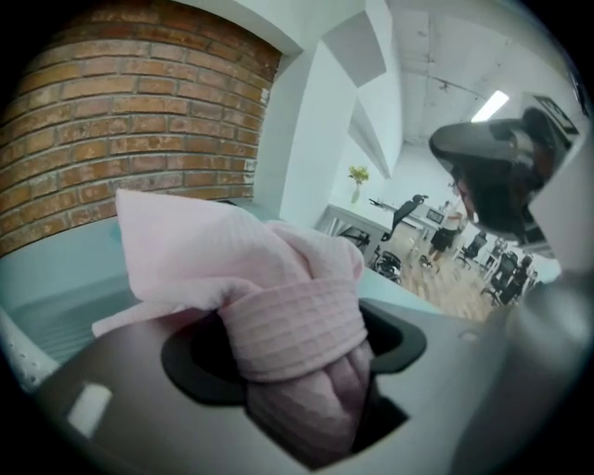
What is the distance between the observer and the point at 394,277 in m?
1.342

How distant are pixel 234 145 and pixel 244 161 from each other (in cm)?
8.3

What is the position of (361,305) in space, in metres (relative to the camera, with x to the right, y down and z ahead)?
(0.045, 0.052, 0.087)

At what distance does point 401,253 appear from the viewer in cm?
227.5

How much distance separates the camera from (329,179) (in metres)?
0.753

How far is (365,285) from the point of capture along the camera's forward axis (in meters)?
0.278

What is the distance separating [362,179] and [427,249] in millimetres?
2568

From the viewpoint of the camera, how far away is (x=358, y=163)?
5.202 feet

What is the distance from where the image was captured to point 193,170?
0.396 meters

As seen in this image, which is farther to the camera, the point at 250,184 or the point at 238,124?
the point at 250,184

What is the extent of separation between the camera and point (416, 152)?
3.123 meters

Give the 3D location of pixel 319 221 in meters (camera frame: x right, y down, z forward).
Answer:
(0.143, -0.070, 0.898)

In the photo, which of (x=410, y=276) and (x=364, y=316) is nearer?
(x=364, y=316)

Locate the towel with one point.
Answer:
(287, 324)

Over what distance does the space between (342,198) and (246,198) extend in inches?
31.90

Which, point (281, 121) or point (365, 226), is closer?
point (281, 121)

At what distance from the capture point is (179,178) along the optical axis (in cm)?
37.1

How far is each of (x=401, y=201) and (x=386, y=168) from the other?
1591 millimetres
